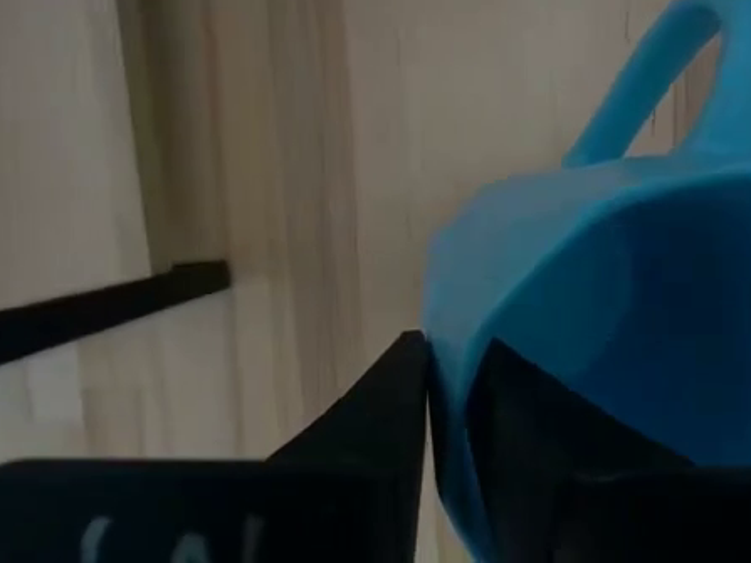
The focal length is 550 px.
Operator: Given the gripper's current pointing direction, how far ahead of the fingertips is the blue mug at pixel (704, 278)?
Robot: 3.2 cm
